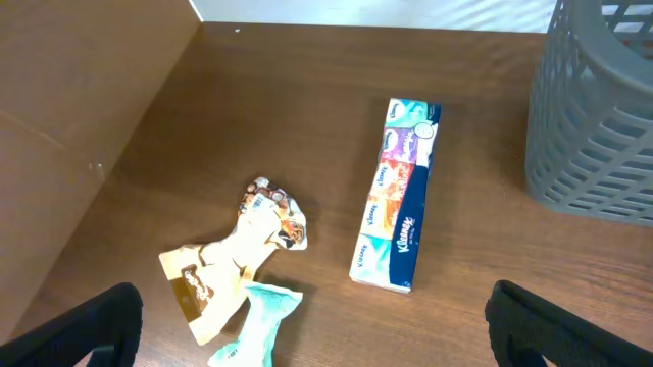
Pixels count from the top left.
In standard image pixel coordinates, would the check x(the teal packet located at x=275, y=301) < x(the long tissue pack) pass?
yes
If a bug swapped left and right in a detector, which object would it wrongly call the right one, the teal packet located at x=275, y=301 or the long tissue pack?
the teal packet
